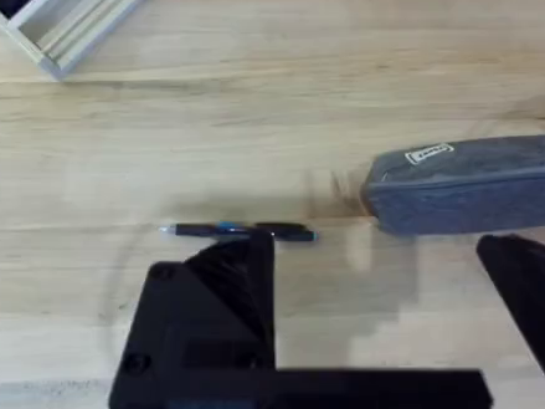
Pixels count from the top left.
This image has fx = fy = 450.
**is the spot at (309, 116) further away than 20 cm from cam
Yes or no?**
Yes

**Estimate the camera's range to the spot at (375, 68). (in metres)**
It's about 0.443 m away.

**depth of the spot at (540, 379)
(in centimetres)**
The depth is 42.6 cm.

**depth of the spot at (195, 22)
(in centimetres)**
44.0 cm, roughly.

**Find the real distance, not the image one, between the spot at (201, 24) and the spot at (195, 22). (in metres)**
approx 0.006 m

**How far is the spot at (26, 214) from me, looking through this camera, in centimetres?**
Estimated at 42.1 cm.

